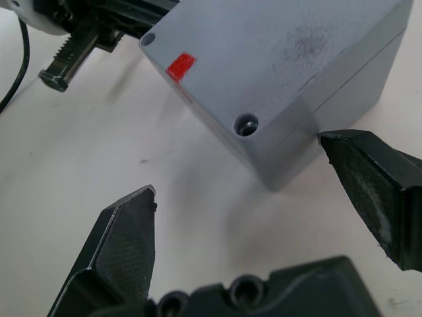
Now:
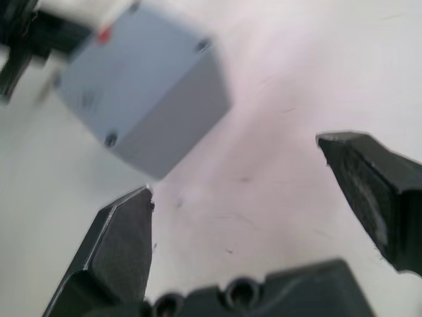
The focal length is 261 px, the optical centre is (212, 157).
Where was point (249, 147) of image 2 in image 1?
hidden
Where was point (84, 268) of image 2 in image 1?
on the gripper
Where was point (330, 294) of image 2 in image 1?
on the gripper
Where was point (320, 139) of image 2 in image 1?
on the gripper
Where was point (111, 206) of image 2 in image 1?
on the gripper
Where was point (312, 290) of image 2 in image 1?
on the gripper
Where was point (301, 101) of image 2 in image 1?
out of view
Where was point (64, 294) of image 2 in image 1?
on the gripper
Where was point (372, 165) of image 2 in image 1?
on the gripper
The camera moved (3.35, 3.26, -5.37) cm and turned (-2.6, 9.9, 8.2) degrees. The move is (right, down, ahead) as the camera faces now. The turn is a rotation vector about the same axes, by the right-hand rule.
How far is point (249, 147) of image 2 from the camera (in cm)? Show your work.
Match in image 1: hidden, so can't triangulate
Estimated depth ≈ 16.3 cm
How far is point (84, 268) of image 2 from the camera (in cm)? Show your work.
Match in image 1: it moves with the camera, so can't triangulate
Estimated depth ≈ 6.2 cm
